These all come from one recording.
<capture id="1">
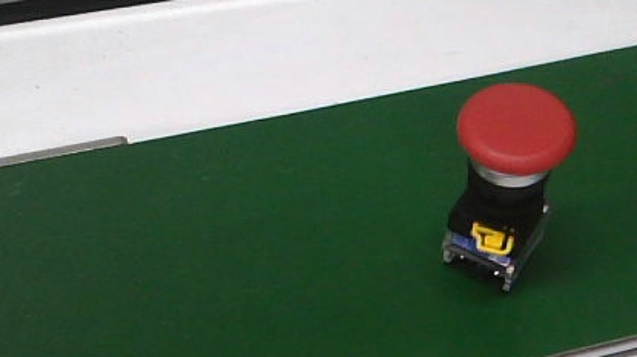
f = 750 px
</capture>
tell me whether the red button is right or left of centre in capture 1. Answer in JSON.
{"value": "right"}
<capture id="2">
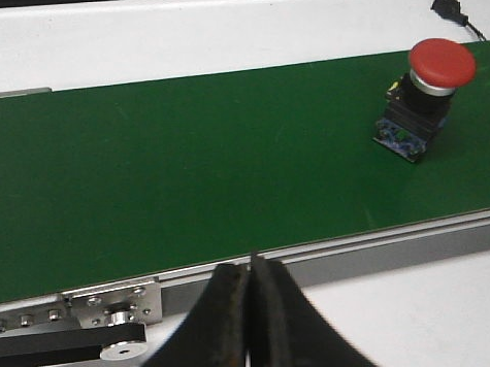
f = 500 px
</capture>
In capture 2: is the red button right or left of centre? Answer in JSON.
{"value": "right"}
